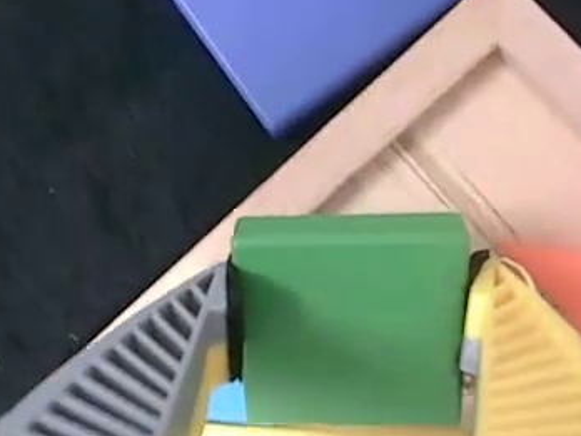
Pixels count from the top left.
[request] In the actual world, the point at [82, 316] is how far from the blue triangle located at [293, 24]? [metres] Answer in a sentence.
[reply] The direct distance between the point at [82, 316] and the blue triangle located at [293, 24] works out to 0.071 m.
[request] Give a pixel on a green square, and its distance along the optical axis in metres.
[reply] [346, 323], 0.122 m
